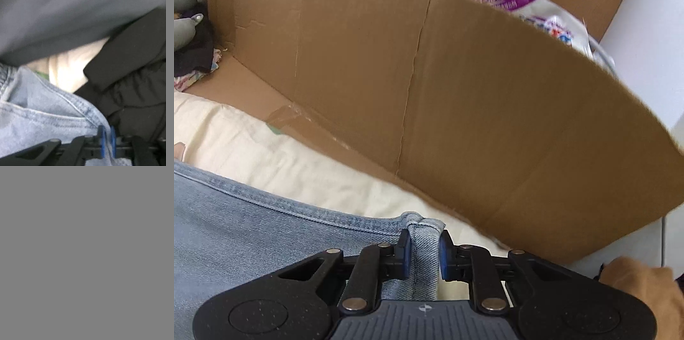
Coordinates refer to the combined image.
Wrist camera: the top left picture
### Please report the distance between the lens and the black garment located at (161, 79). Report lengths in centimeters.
Maybe 16.4 cm.

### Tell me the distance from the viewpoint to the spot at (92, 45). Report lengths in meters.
Close to 0.204 m.

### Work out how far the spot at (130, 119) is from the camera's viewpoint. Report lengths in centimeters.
The spot at (130, 119) sits about 16.2 cm away.

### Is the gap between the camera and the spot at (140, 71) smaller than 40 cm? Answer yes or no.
Yes.

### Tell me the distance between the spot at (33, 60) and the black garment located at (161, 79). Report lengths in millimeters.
approx 159 mm

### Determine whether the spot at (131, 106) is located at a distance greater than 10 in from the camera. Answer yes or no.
No.

